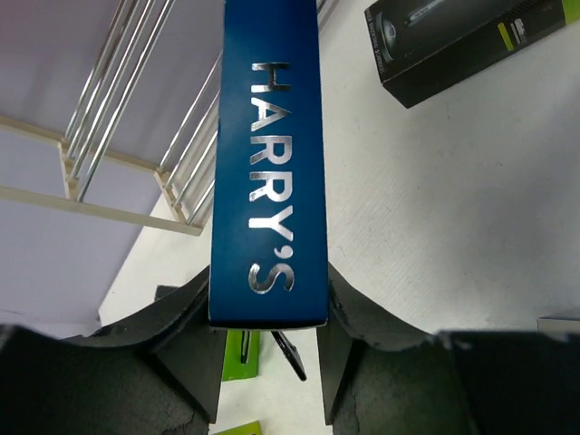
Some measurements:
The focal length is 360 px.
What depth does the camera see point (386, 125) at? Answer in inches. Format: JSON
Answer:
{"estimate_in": 14.9}
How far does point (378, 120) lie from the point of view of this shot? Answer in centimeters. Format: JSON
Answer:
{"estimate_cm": 38.8}
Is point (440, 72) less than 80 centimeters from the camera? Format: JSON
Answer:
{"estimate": true}
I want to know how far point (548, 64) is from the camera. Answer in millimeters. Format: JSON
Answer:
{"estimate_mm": 284}
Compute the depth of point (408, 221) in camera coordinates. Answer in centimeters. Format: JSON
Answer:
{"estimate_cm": 34.2}
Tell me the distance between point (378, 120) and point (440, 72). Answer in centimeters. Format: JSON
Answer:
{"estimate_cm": 8.5}
